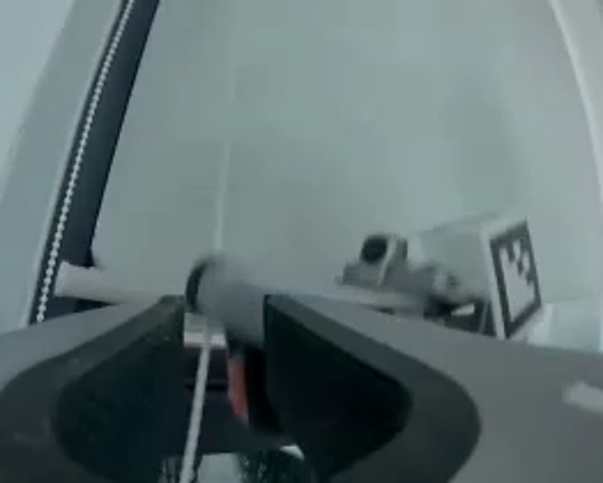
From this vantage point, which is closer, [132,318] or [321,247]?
[132,318]

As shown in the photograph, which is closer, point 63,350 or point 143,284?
point 63,350

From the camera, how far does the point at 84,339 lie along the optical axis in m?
0.077

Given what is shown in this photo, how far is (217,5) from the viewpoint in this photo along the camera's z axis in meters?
0.265

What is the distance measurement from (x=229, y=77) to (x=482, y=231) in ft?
0.746

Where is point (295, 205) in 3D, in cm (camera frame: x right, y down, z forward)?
(-0.5, -3.1, 31.3)

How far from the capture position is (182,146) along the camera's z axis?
251 millimetres

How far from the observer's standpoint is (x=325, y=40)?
339 millimetres

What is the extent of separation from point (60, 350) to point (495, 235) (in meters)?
0.186

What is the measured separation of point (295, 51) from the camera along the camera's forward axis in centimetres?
31.5

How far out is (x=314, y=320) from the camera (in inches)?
4.09

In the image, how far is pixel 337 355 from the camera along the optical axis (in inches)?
3.50

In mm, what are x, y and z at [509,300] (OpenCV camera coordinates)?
(105, 33, 178)

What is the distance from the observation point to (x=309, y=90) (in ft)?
1.061

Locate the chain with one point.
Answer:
[199,394]

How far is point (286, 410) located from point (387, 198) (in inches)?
11.89

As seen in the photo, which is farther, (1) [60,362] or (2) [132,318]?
(2) [132,318]

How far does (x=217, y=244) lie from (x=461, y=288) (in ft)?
0.559
